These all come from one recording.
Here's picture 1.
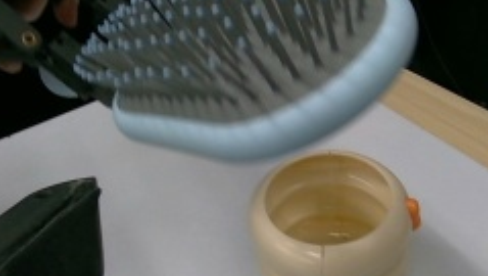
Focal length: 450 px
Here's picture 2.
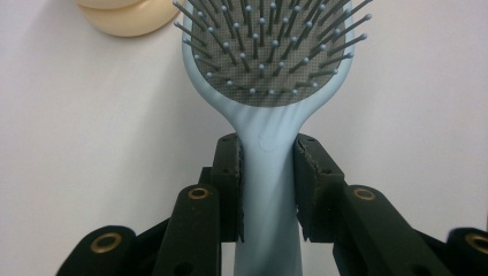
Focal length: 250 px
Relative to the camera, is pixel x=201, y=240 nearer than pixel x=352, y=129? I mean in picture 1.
yes

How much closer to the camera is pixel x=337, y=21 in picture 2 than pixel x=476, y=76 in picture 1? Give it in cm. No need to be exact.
133 cm

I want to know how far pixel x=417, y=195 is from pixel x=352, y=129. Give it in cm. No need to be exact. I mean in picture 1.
11 cm

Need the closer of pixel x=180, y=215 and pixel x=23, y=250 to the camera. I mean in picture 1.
pixel x=23, y=250

